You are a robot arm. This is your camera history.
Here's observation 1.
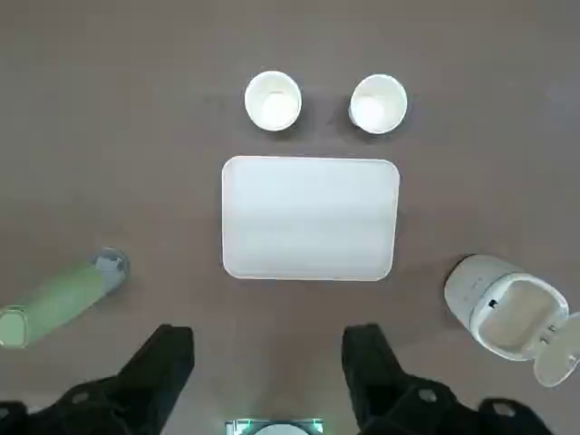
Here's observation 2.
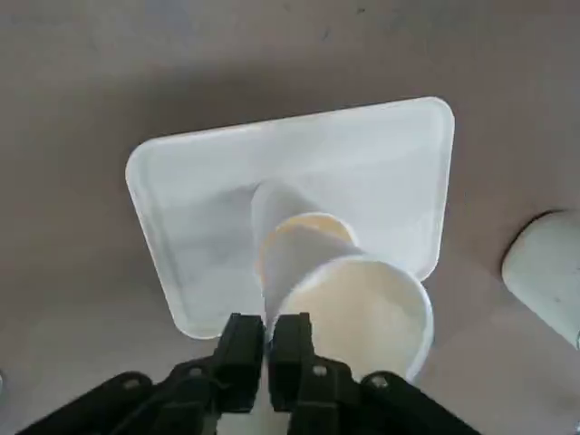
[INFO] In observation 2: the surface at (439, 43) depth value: 31.1 centimeters
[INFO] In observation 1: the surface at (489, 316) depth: 54.2 centimeters
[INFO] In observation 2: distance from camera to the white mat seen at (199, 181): 30.7 centimeters
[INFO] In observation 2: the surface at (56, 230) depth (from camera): 29.9 centimeters
